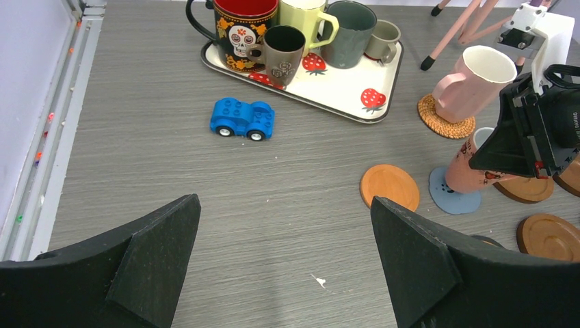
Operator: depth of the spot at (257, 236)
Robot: 38.7 cm.
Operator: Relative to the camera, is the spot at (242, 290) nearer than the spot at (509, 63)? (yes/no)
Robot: Yes.
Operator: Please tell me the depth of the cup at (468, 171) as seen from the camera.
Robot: 39.9 cm.
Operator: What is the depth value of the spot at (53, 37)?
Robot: 55.0 cm.
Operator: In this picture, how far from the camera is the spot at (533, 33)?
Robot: 26.5 cm.
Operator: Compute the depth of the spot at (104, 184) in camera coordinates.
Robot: 39.9 cm.
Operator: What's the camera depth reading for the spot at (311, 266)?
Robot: 37.5 cm.
